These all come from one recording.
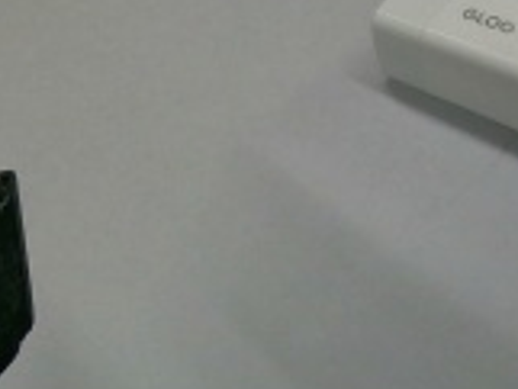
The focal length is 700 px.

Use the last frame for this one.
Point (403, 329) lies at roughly 12.6 centimeters from the camera.
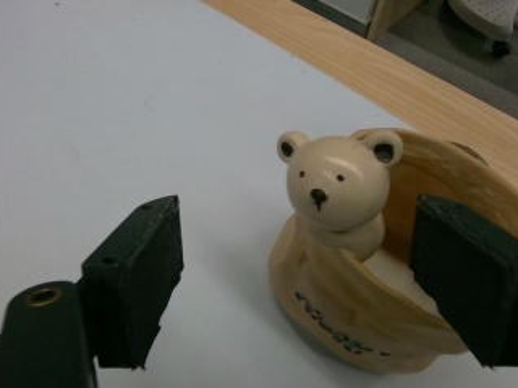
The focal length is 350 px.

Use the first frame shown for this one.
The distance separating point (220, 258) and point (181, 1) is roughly 7.7 centimeters.
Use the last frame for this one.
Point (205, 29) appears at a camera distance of 29.3 centimeters.
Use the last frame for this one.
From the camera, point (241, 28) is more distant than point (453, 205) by 20.9 centimeters.
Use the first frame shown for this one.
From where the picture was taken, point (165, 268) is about 14.6 centimeters away.
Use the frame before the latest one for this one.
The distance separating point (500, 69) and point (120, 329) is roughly 8.8 centimeters.
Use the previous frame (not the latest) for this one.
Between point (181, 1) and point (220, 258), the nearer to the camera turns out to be point (220, 258).
